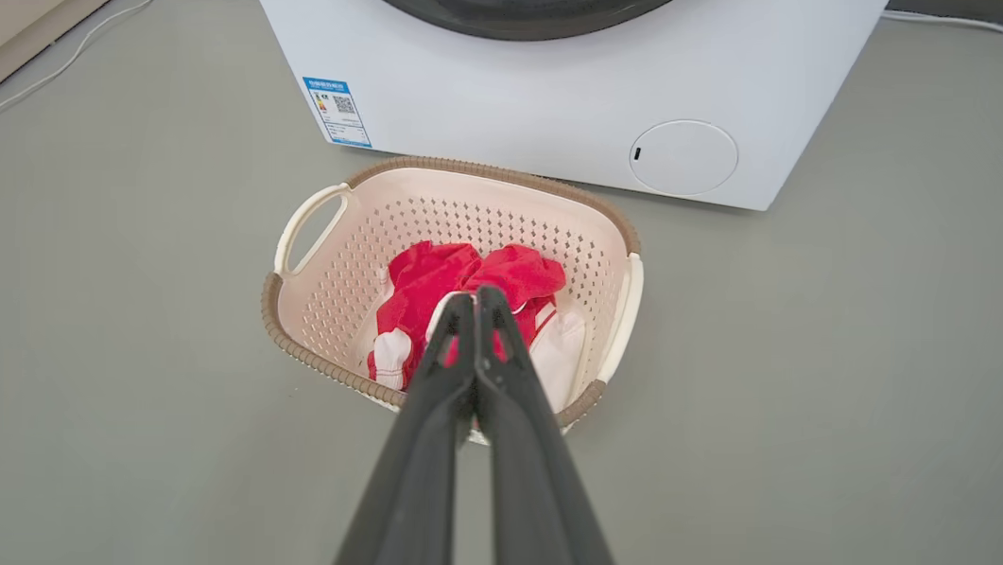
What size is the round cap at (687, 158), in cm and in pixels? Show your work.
Physical size ≈ 11.3 cm
Opposite edges: (630, 152), (737, 164)
Size in pixels = √((737 - 630)² + (164 - 152)²) = 108 px
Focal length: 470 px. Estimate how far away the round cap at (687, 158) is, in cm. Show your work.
Distance = focal length · physical size / size in pixels = 470 · 11.3 / 108 = 49.2 cm
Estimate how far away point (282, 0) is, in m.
0.533
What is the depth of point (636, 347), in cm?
47.9
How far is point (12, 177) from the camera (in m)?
0.813
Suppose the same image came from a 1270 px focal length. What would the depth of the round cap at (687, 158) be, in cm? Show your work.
Distance = focal length · physical size / size in pixels = 1270 · 11.3 / 108 = 132.9 cm
